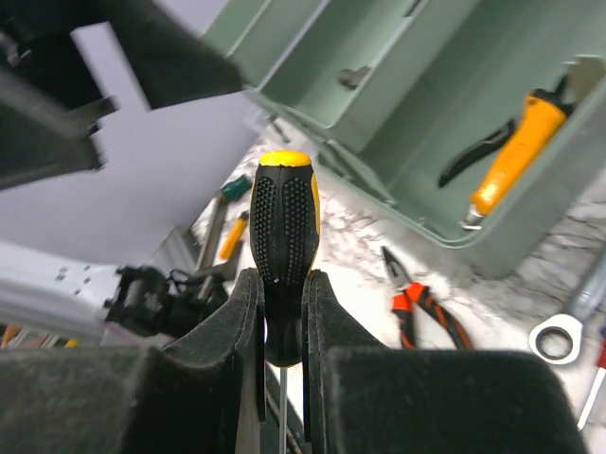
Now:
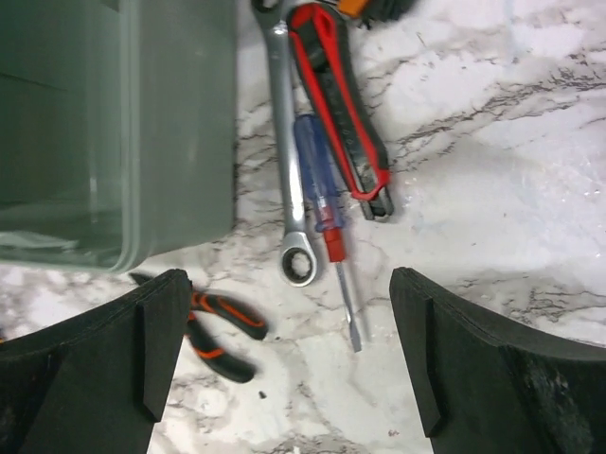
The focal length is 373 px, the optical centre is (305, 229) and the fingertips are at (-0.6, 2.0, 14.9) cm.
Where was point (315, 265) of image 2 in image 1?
[572, 356]
